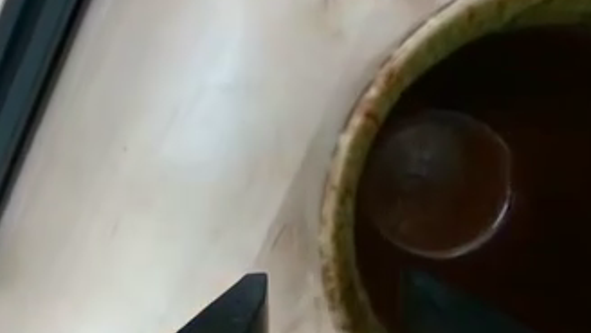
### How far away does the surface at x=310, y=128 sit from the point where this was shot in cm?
22.7 centimeters

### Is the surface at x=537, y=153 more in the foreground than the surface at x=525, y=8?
nope

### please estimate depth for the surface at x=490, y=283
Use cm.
19.5 centimeters

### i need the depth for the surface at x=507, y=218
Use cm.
21.2 centimeters

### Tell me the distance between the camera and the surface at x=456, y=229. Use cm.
21.7 centimeters

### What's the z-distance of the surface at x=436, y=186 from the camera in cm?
21.7 centimeters

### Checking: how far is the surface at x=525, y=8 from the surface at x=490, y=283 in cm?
10.7 centimeters

